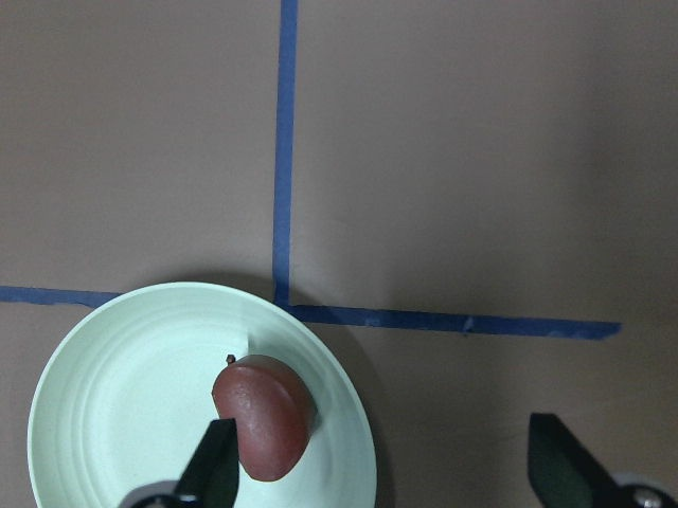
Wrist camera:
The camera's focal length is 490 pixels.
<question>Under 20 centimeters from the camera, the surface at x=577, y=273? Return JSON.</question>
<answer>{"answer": false}</answer>
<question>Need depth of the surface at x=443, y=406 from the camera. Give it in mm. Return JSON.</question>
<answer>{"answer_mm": 275}</answer>
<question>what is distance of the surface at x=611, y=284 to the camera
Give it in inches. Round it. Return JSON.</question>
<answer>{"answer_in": 10}</answer>
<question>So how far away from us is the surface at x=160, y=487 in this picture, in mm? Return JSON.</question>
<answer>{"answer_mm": 286}</answer>
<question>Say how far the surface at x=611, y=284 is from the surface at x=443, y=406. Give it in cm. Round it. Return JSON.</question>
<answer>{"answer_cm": 11}</answer>
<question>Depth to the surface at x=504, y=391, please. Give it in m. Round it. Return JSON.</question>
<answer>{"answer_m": 0.27}</answer>
